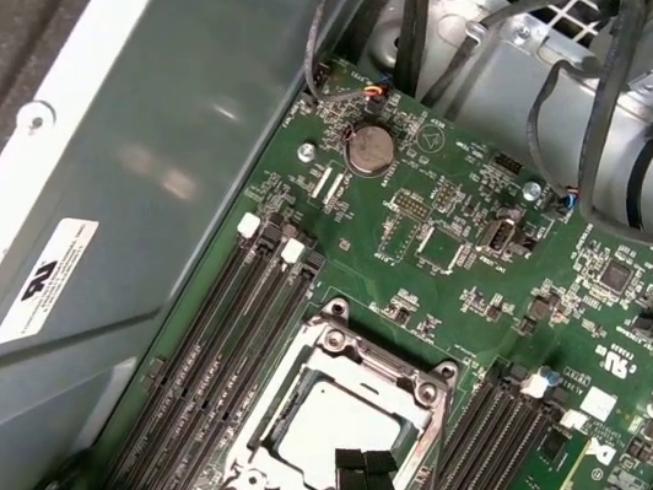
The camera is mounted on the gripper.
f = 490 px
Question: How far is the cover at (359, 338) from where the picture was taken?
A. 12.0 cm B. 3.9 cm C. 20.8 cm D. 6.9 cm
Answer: C

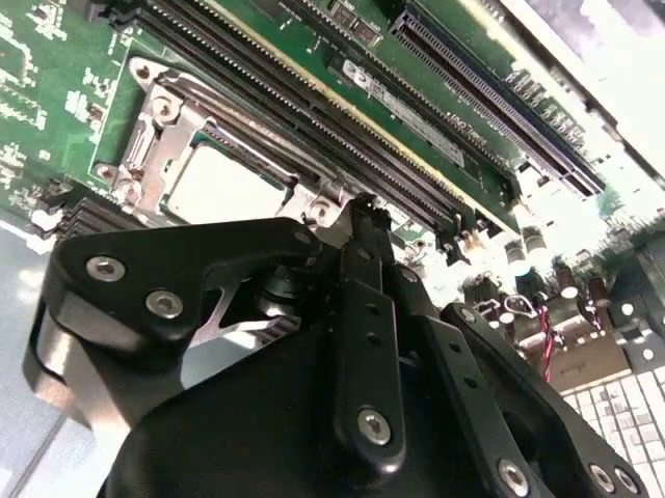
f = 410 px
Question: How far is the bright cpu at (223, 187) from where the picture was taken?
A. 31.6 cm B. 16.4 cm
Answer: B

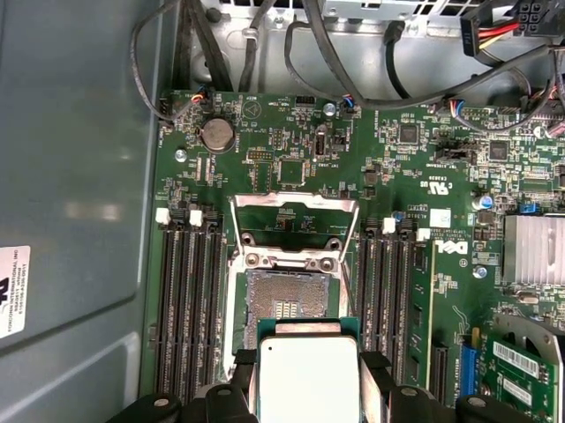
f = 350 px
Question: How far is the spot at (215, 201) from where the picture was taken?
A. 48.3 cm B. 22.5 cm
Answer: B

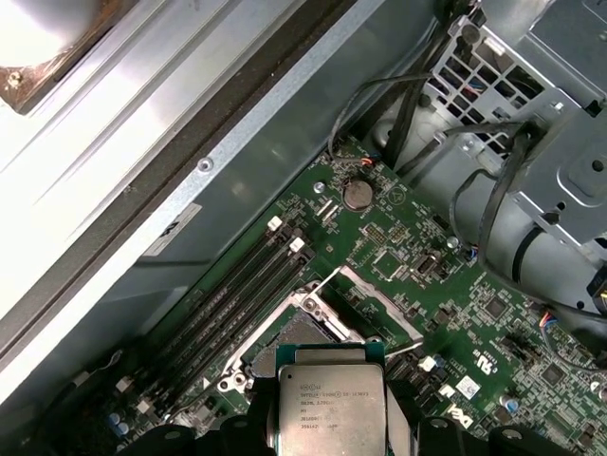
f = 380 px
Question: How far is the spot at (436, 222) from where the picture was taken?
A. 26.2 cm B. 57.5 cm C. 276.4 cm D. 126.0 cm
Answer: A

